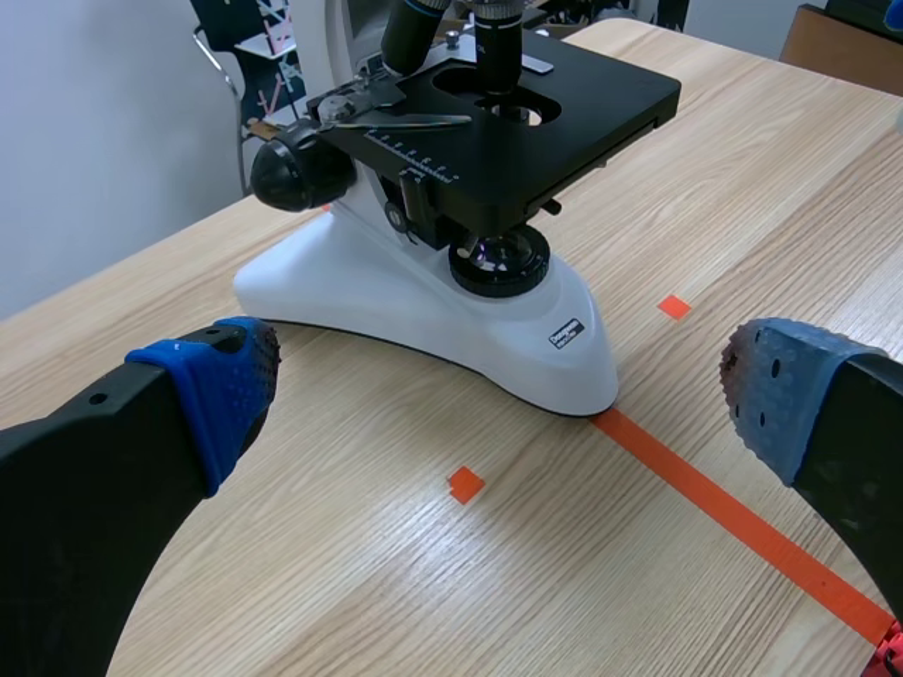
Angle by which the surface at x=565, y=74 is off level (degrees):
1
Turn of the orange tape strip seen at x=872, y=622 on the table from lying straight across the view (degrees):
49
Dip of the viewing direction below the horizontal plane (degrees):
49
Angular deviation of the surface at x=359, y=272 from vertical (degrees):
62
